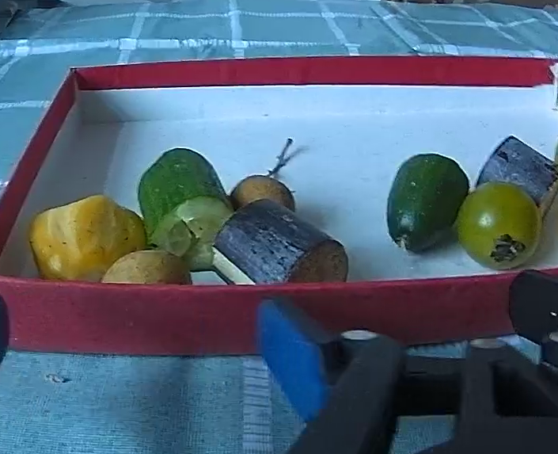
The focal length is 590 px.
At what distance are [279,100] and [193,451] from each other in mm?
223

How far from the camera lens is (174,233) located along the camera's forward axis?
0.688 feet

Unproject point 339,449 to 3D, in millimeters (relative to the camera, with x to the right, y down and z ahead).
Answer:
(9, 28, 70)

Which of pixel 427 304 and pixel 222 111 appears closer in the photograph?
pixel 427 304

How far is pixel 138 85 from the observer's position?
0.324 meters

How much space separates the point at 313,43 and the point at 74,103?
233 mm

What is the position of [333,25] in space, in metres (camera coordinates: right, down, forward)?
(0.055, -0.182, 0.524)

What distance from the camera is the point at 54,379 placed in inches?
7.02

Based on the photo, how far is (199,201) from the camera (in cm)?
20.9

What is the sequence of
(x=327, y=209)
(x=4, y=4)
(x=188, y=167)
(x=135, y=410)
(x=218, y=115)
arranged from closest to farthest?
1. (x=135, y=410)
2. (x=188, y=167)
3. (x=327, y=209)
4. (x=218, y=115)
5. (x=4, y=4)

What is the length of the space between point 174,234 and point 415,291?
8.7cm

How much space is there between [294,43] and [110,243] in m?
0.318

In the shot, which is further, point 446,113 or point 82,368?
point 446,113

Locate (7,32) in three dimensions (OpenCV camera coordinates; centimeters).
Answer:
(-24.2, -17.6, 47.6)

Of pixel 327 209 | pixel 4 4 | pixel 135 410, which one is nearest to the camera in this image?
pixel 135 410

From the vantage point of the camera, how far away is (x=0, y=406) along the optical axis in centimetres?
16.6

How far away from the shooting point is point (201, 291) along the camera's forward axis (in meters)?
0.170

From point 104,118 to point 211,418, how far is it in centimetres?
20.9

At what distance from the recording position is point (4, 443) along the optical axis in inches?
6.10

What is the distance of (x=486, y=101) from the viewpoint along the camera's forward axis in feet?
1.154

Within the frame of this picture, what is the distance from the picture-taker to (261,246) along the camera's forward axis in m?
0.190

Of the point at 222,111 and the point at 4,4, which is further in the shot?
the point at 4,4

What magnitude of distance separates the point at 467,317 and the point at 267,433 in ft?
0.244
